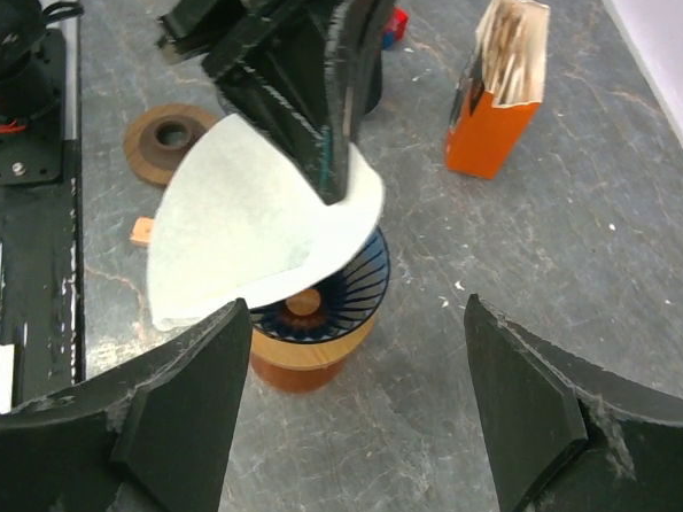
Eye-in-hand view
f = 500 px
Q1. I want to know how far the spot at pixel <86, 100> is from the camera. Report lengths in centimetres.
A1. It's 54.0 centimetres away.

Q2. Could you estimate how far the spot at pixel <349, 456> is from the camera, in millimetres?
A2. 425 millimetres or so.

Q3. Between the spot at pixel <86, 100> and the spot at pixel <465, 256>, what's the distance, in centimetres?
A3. Somewhere around 43.6 centimetres.

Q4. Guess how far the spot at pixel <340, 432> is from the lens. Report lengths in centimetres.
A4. About 43.2 centimetres from the camera.

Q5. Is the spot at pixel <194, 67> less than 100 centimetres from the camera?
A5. Yes.

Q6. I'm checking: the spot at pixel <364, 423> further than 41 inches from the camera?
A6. No.

